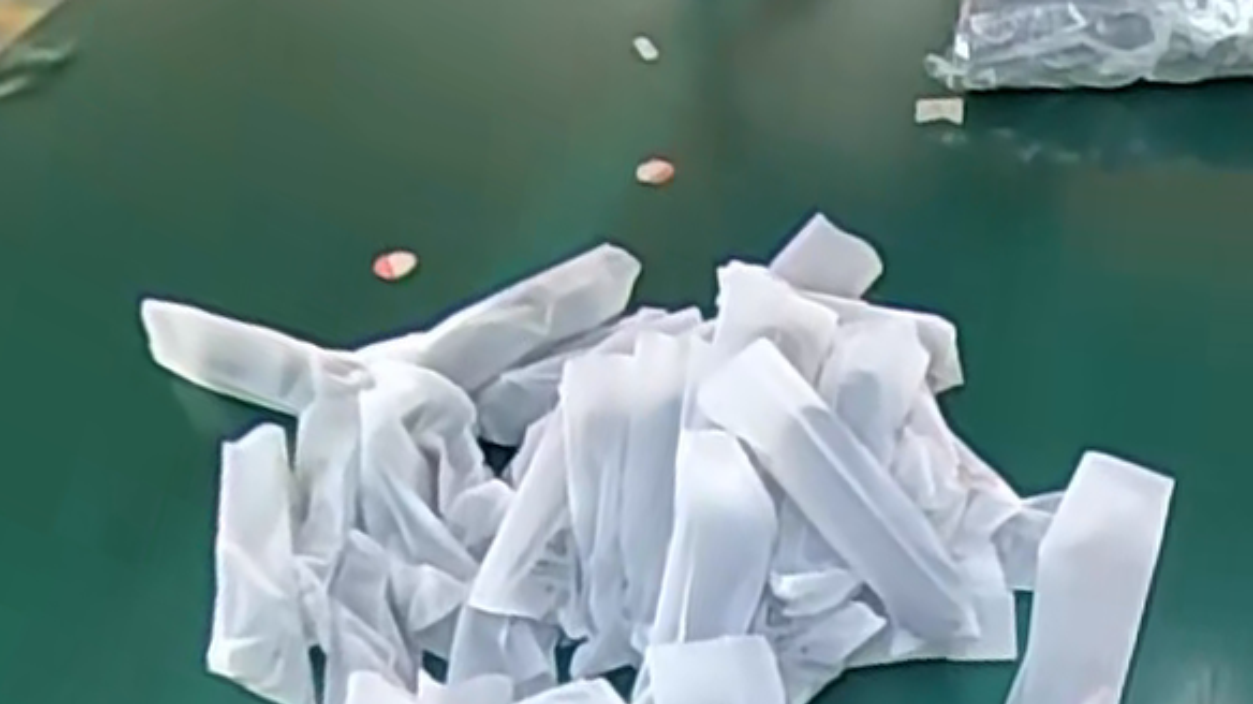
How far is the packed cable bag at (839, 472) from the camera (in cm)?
64.7
